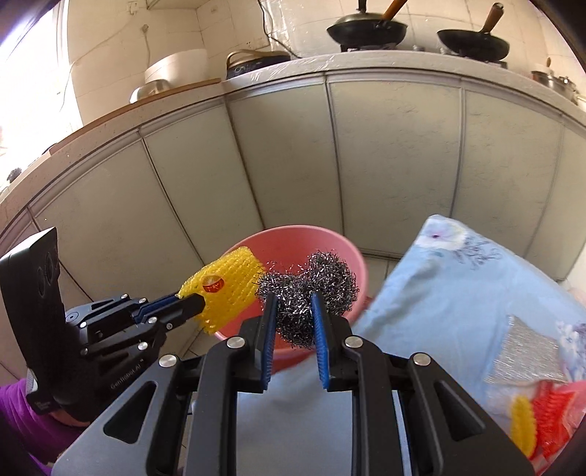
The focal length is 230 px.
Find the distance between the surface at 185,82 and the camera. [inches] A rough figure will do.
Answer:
27 inches
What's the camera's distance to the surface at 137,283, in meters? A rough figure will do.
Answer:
0.51 meters
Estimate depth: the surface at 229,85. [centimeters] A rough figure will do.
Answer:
63 centimeters
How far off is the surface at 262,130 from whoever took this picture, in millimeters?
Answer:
722 millimeters
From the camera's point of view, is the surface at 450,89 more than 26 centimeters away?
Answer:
yep
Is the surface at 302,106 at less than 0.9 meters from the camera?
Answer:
yep
